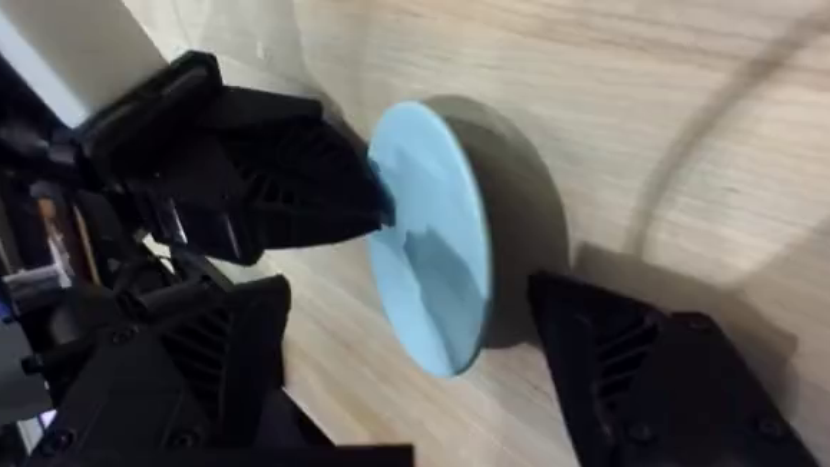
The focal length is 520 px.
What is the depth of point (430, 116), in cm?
19.0
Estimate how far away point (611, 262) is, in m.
0.181
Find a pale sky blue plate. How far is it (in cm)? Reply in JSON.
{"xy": [430, 252], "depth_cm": 21.5}
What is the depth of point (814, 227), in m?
0.135
